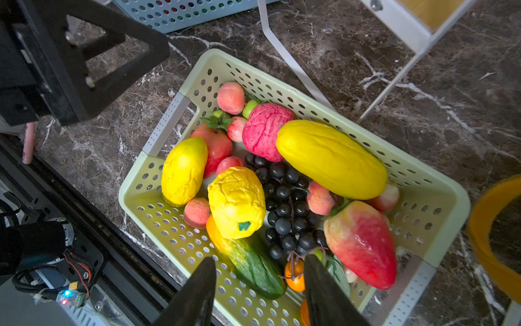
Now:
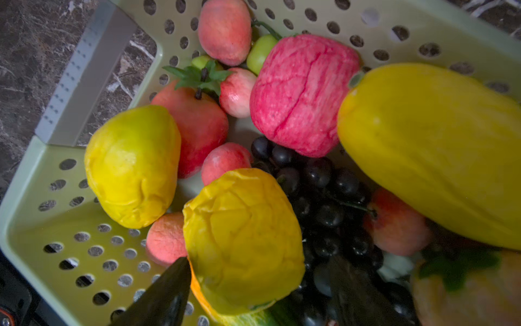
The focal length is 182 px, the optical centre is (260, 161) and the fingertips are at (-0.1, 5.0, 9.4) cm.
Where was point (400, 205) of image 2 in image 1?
[318, 185]
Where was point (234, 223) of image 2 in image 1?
[232, 186]
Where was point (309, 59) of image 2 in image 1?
[266, 116]
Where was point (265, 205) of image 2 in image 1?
[246, 180]
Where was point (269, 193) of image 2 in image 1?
[249, 176]
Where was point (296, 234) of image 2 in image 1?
[261, 193]
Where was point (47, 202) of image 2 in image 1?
[139, 185]
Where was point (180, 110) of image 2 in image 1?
[207, 139]
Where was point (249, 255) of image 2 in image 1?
[238, 199]
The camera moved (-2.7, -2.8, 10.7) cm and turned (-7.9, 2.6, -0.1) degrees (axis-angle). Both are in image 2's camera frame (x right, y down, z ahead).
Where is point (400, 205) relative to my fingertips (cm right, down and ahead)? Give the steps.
Same point in image 1: (318, 185)
Lens distortion: small
Without the rotation = (318, 185) rotated by (7.9, -2.6, 0.1) degrees = (309, 160)
Parallax in x = 309 - 400 = -91 px
Pixels from centre = 309 - 260 = 49 px
Depth = (focal length * move right - pixels from centre * move ahead) / parallax = (182 * (-2.7) - 49 * 10.7) / (-91) = (-491.4 - 524.3) / (-91) = -1015.7 / (-91) = 11.2 cm
Right of the camera: about 8.7 cm
Down from the camera: about 2.5 cm
From the fingertips = (right, down, depth) - fingertips = (8.7, 2.5, 11.2) - (-0.1, 5.0, 9.4) = (8.8, -2.5, 1.8) cm
Would closing now pinch that exact spot? no
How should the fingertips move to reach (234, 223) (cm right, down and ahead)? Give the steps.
Same point in image 1: (232, 186)
Lens distortion: small
Without the rotation = (232, 186) rotated by (7.9, -2.6, 0.1) degrees = (224, 161)
Parallax in y = 161 - 223 = -62 px
Pixels from centre = 161 - 161 = 0 px
Depth = (focal length * move down - pixels from centre * move ahead) / parallax = (182 * (-2.8) - 0 * 10.7) / (-62) = (-509.6 - 0) / (-62) = -509.6 / (-62) = 8.2 cm
Right of the camera: about -1.1 cm
Down from the camera: about 2.6 cm
From the fingertips = (right, down, depth) - fingertips = (-1.1, 2.6, 8.2) - (-0.1, 5.0, 9.4) = (-1.0, -2.4, -1.2) cm
Would closing now pinch that exact spot? no
